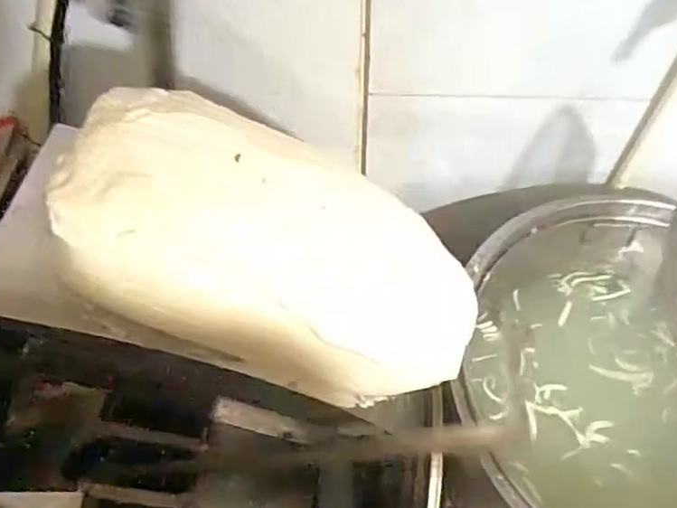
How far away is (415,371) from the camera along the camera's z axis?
1.666 feet

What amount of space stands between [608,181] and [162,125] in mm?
686

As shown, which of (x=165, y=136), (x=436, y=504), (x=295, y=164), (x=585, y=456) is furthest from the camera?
(x=585, y=456)

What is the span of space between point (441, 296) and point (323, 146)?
37.2 centimetres

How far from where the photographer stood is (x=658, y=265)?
33.23 inches

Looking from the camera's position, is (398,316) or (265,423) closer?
(398,316)

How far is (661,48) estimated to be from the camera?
2.225 feet

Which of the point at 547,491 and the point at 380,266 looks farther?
the point at 547,491

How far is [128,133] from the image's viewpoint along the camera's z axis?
15.48 inches

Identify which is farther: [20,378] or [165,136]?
[20,378]

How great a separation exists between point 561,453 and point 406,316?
1.341 ft

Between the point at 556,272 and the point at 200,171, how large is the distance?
0.68m

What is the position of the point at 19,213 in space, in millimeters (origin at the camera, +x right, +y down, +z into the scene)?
(-256, -32, 483)

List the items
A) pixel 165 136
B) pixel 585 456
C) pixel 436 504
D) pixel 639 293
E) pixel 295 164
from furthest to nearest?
pixel 639 293 → pixel 585 456 → pixel 436 504 → pixel 295 164 → pixel 165 136

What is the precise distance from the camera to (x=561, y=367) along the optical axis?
0.84 m

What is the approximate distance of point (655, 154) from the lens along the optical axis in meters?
0.79

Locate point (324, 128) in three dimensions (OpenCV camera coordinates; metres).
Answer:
(-0.018, -0.175, 0.813)

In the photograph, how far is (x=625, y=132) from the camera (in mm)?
778

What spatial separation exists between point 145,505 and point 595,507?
562 mm

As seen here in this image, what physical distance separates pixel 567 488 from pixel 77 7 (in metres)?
0.83

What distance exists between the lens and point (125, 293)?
16.23 inches

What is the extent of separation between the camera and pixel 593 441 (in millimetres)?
764

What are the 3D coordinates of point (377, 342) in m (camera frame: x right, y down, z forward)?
(0.034, 0.076, 0.498)
